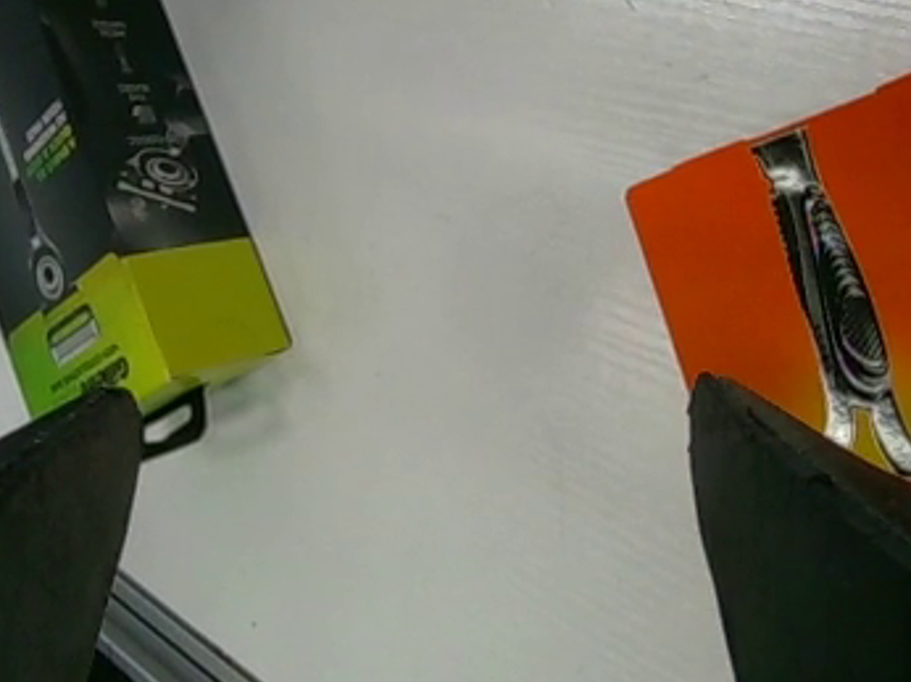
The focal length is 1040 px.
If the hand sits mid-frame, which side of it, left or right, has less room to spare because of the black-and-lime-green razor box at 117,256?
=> Left
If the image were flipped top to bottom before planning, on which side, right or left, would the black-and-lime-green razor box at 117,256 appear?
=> Left
